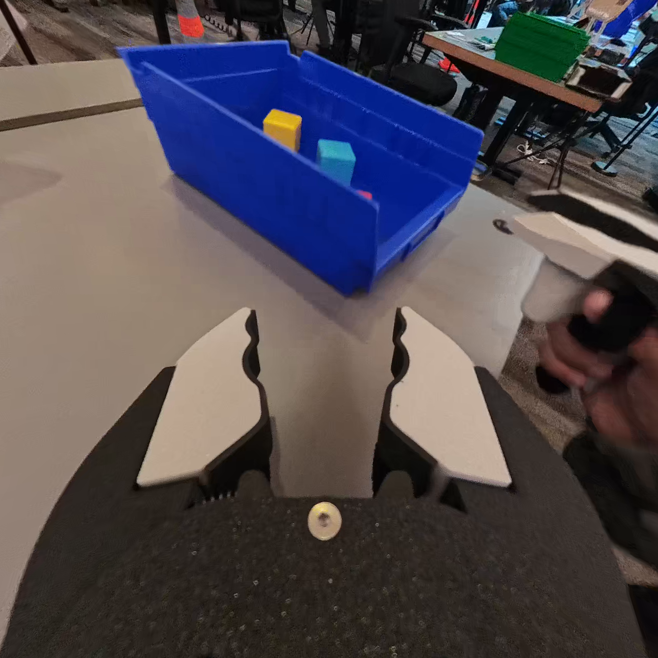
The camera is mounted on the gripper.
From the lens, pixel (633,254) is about 14.3 cm away.
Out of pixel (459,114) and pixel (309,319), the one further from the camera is pixel (459,114).
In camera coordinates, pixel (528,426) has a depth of 7.0 cm.
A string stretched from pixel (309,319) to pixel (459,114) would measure 257.9 cm.
